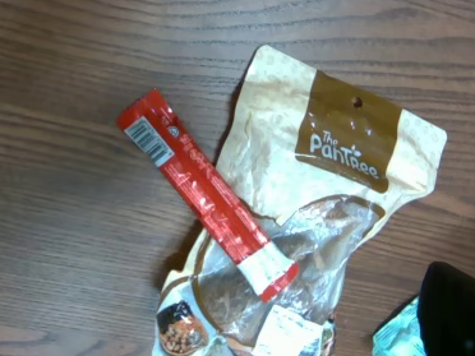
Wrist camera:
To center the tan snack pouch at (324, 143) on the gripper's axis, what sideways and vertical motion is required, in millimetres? 86 millimetres right, 48 millimetres down
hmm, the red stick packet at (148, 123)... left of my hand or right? left
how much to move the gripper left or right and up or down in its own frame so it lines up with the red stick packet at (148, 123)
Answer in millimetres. 28 millimetres left, 37 millimetres down
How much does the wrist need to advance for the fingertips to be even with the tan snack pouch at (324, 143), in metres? roughly 0.169 metres
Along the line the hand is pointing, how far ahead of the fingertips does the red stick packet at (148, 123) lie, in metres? roughly 0.177 metres
